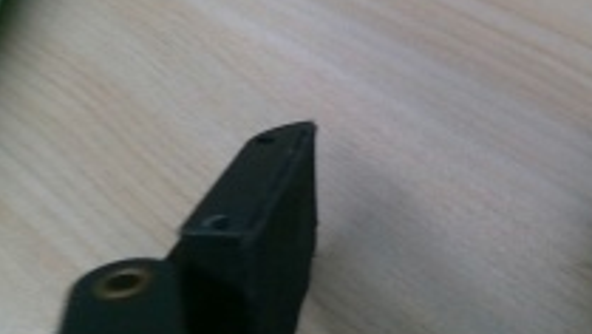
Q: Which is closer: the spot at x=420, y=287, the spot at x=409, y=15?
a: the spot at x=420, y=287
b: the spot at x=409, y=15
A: a
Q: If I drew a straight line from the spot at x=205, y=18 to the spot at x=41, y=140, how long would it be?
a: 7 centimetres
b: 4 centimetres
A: b
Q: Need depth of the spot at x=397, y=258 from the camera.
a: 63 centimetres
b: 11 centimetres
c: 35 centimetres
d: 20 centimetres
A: b
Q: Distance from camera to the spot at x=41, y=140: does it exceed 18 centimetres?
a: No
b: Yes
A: a
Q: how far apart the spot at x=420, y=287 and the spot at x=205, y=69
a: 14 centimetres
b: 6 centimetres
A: b
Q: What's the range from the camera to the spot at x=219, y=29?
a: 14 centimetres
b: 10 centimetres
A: a
